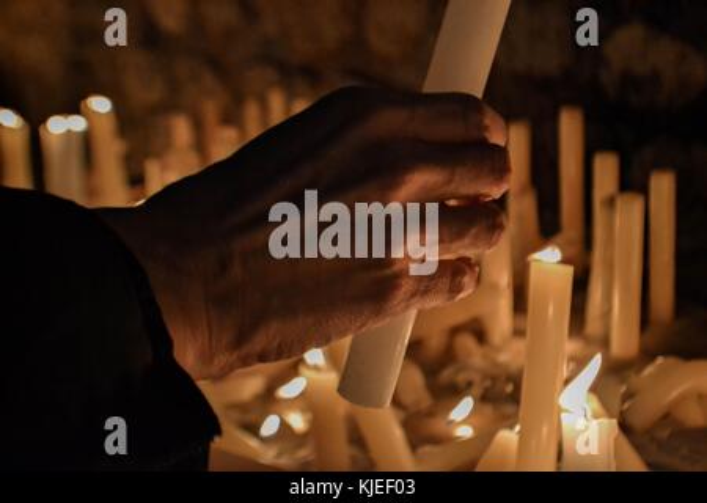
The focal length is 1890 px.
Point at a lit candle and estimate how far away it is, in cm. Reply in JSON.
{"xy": [544, 360], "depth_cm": 98.0}
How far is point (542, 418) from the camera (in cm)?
96.6
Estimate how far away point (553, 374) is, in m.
0.978
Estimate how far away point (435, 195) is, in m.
0.756
